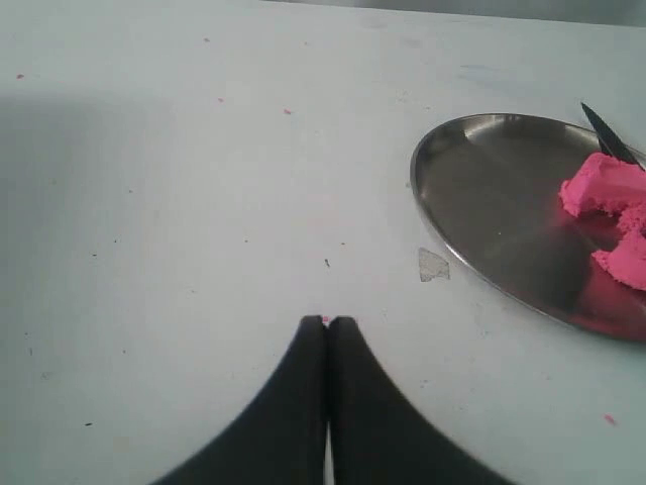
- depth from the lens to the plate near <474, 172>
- 16.7 inches, roughly.
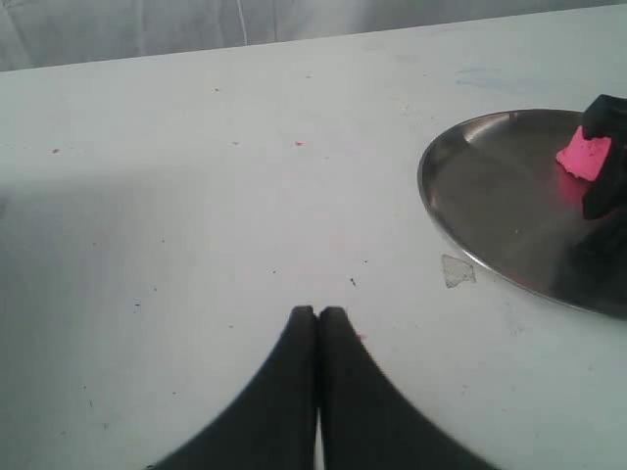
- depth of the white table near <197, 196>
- 15.9 inches, roughly.
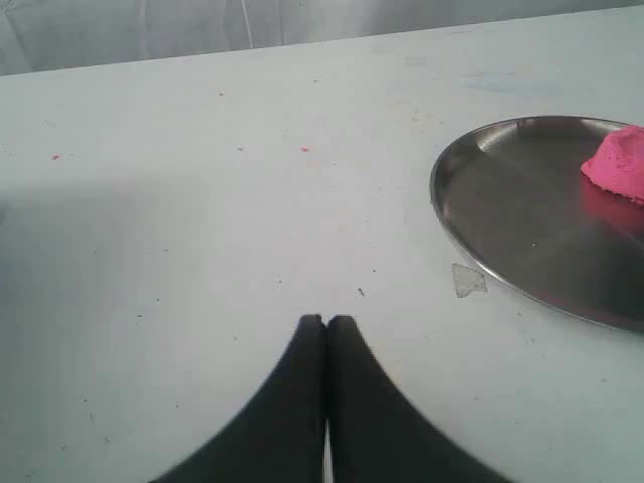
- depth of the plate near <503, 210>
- 15.0 inches, roughly.
